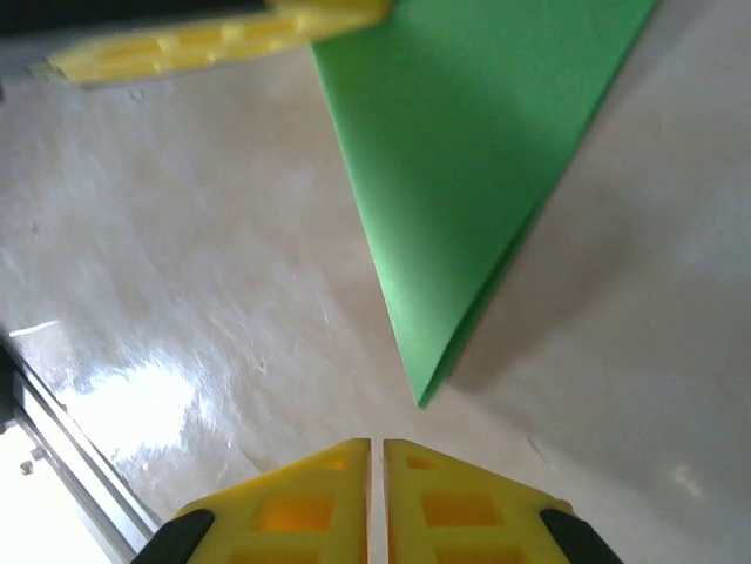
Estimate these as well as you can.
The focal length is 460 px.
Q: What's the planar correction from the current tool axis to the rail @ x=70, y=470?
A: left by 17.2 centimetres; down by 13.3 centimetres
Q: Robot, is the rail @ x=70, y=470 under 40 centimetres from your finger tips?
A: yes
